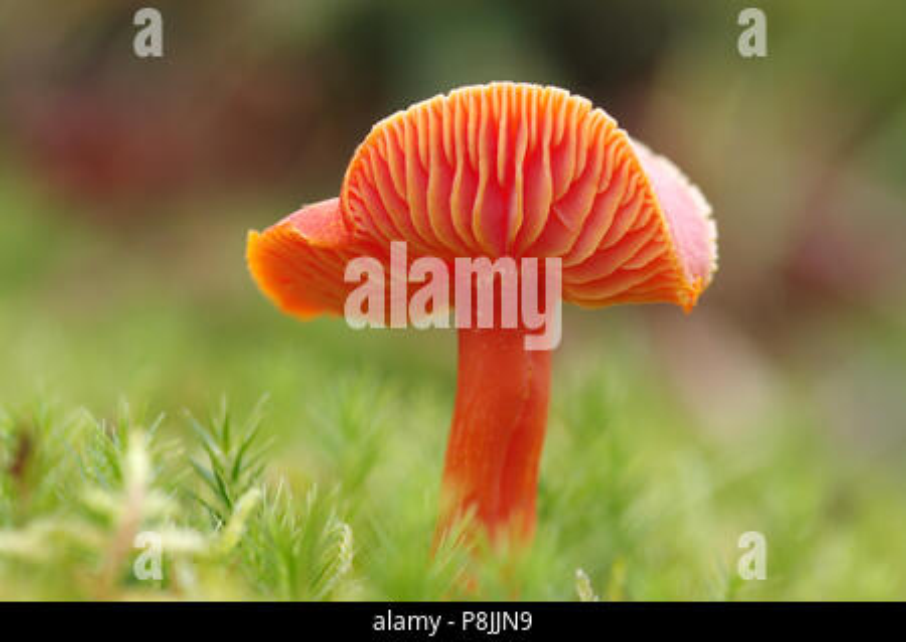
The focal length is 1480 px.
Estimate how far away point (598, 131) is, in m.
0.105
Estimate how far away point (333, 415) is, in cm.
13.6
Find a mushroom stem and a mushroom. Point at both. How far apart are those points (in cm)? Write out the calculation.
Mushroom stem: pixel (496, 433), depth ≈ 11.6 cm
Mushroom: pixel (498, 212), depth ≈ 10.9 cm
Difference in the image plane ≈ 1.7 cm
Depth difference = 11.6 - 10.9 = 0.7 cm
Distance = √(difference in the image plane² + depth difference²) = √(1.7² + 0.7²) = 1.8 cm
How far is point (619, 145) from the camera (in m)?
0.104
